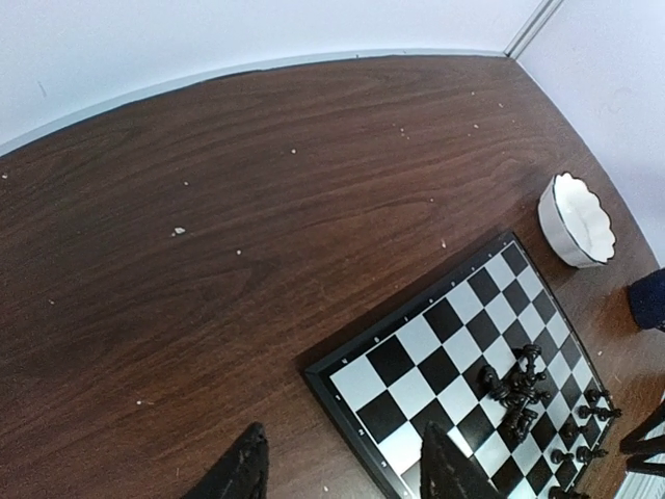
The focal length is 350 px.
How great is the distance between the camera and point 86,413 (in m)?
0.194

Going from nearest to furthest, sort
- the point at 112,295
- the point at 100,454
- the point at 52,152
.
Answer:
the point at 100,454 → the point at 112,295 → the point at 52,152

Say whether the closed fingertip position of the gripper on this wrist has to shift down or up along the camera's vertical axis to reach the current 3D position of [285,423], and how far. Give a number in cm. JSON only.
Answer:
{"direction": "down", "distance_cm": 6.8}

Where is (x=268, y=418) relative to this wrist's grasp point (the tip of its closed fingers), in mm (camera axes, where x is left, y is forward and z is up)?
(55, 144, -64)

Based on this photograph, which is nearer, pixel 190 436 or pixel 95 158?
pixel 190 436

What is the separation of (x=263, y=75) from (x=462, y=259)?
310 millimetres

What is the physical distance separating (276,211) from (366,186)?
0.096 m

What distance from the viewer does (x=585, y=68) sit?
0.547 meters

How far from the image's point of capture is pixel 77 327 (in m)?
0.215

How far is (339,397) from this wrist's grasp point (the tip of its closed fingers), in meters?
0.157

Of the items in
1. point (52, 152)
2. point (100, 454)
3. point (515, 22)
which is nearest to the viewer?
point (100, 454)

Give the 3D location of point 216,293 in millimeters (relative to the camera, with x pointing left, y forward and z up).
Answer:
(98, 262, -26)

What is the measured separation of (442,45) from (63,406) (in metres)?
0.729

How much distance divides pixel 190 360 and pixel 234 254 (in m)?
0.093

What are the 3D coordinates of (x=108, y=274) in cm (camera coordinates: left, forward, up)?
(18.7, 23.9, -1.2)

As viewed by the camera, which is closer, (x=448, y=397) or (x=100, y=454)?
(x=100, y=454)

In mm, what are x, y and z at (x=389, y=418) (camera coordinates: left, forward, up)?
(-36, 247, -120)

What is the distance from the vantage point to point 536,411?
28.5cm

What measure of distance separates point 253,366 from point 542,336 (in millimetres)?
287

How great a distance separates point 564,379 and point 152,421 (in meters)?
0.390

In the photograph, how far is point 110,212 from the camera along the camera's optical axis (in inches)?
10.15

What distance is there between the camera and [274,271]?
0.930ft

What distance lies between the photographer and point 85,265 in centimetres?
23.5

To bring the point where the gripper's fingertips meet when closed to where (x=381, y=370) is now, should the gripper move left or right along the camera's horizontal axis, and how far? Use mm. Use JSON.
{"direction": "right", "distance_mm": 30}

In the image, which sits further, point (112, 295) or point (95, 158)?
point (95, 158)

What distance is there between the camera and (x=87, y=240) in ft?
0.796

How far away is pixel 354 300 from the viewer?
294mm
